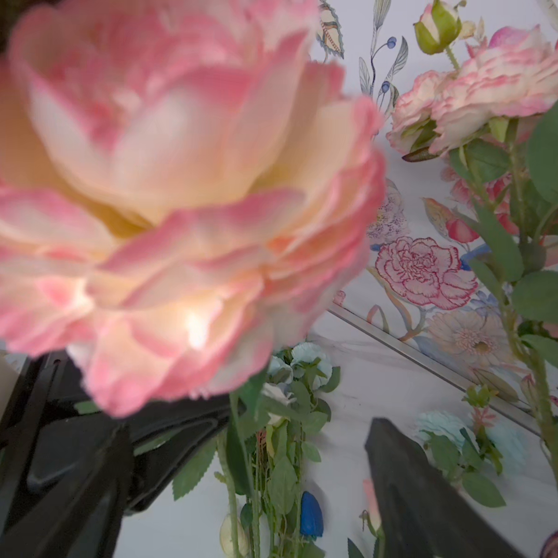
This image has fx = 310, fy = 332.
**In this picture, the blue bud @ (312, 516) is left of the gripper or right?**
right

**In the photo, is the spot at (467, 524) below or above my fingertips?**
below

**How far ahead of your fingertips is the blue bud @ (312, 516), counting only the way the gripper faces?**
about 0.164 m

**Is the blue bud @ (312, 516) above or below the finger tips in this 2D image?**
below

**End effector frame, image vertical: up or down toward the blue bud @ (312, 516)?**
down

